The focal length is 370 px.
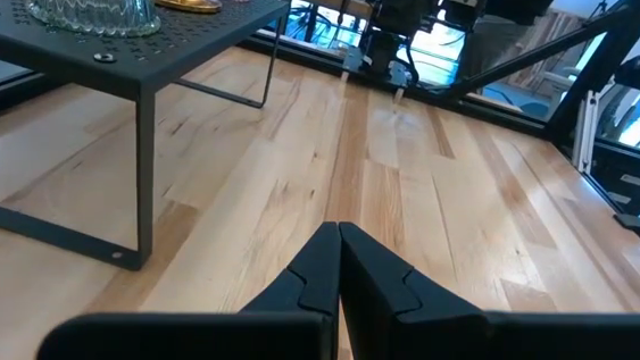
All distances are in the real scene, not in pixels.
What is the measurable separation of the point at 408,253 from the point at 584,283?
195 millimetres

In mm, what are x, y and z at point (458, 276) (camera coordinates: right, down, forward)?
(126, 88, 341)

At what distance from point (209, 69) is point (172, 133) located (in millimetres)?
222

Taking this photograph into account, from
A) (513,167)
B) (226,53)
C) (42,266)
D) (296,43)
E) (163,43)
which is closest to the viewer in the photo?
(163,43)

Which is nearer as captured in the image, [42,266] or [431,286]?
[431,286]

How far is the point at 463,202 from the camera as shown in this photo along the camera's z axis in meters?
0.45

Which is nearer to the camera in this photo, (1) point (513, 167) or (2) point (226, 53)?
(1) point (513, 167)

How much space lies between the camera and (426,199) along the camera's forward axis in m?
0.44

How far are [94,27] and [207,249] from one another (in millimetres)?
169

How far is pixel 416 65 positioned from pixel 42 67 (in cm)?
64.6

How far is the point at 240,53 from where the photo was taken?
69.6 cm

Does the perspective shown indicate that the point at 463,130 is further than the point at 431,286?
Yes

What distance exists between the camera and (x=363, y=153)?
0.49m

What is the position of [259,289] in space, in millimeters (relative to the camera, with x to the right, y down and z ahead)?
(-44, 80, 269)

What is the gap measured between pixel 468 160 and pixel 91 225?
499mm

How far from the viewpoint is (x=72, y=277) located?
0.767ft

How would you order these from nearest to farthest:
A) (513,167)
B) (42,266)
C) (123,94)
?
(123,94) < (42,266) < (513,167)

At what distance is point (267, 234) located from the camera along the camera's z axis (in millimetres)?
317

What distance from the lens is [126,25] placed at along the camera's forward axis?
0.21 meters

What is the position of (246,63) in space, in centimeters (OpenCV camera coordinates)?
(-13.5, -21.2, 66.1)

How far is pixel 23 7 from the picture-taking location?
197 millimetres

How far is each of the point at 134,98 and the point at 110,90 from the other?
0.01 m

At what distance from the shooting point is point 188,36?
0.778 feet
